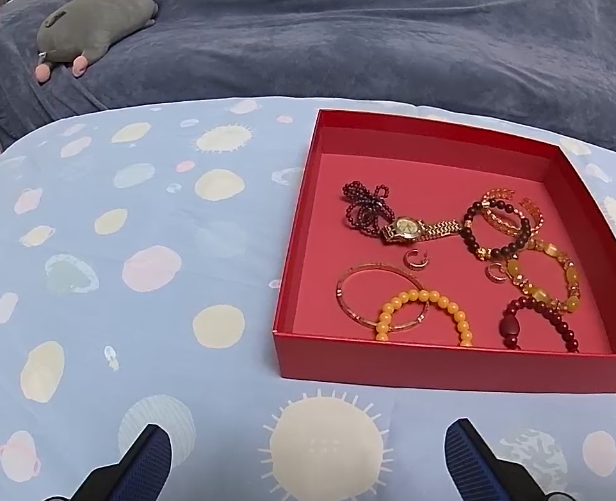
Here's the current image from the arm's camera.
1. Pick the nearer of the spot at <459, 378> and the spot at <193, 258>.
I'd say the spot at <459, 378>.
2. Pick the nearer of the spot at <561, 432> and the spot at <125, 211>.
I'd say the spot at <561, 432>.
3. Pick the nearer of the spot at <414, 478> and the spot at <50, 47>.
I'd say the spot at <414, 478>.
4. Is the spot at <249, 418> in excess of 86 mm from the lens?
Yes.
5. If I drew a straight line from the spot at <459, 378> to the spot at <249, 418>, how long would it be (millimetres)?
That's roughly 119 mm.
6. Length of the straight line joining the spot at <414, 478> and the spot at <125, 211> (millimetres)?
Around 317 mm.
7. How far do you reckon the spot at <193, 258> is from the spot at <561, 432> (millimetres)?
Around 281 mm.
